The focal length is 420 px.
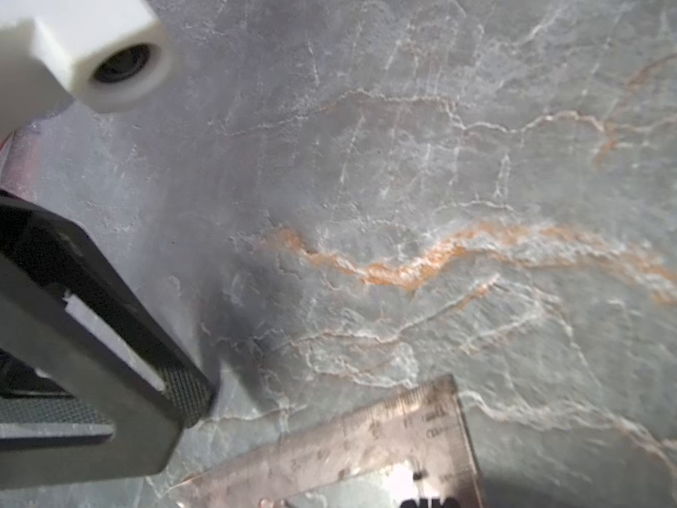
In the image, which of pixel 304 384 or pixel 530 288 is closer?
pixel 530 288

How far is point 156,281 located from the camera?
20.7 cm

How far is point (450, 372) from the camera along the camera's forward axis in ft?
0.334

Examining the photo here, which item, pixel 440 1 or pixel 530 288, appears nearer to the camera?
pixel 530 288

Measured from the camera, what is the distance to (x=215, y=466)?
0.153 meters

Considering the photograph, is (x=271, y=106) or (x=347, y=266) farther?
(x=271, y=106)

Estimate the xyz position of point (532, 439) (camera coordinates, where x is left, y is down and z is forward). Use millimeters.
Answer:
(-43, 38, 85)

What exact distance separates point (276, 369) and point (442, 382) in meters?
0.062

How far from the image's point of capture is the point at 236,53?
0.682 ft

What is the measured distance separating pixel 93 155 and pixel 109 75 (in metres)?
0.186

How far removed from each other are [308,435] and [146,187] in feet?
0.518

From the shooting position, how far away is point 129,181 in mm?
249

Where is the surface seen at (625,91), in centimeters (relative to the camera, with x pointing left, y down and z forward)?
(-6.6, -3.5, 8.9)

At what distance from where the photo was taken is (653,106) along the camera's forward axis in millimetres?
84

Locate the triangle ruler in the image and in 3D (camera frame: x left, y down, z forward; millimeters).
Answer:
(332,462), at (1, 55, 120)

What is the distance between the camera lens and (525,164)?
101 mm

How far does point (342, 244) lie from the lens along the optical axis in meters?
0.137

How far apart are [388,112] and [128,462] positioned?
117 millimetres
